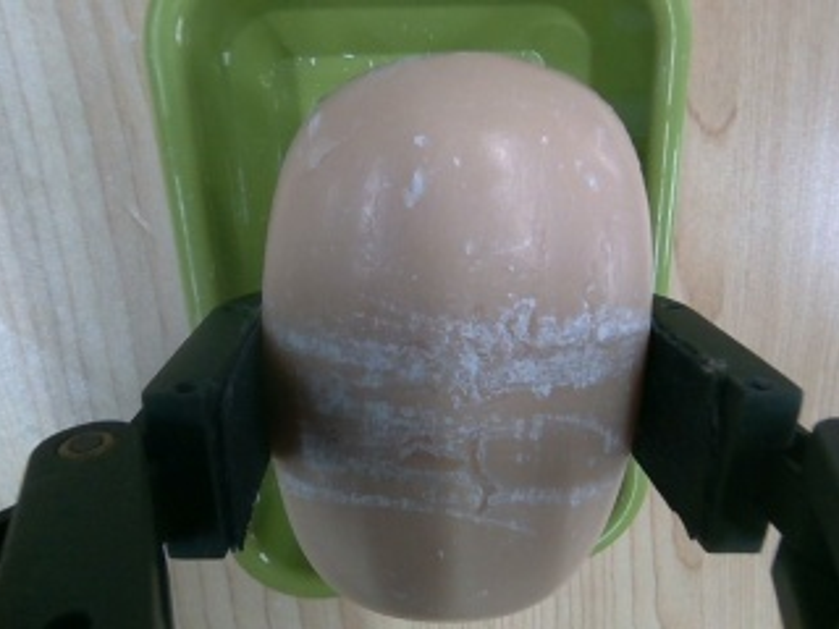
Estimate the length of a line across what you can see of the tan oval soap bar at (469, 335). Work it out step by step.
Actual size ≈ 4.8 cm
Endpoints: (266, 335), (646, 335)
Apparent size = 646 - 266 = 380 px
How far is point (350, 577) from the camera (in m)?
0.080
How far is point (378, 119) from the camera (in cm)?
6.2
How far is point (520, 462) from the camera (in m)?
0.068
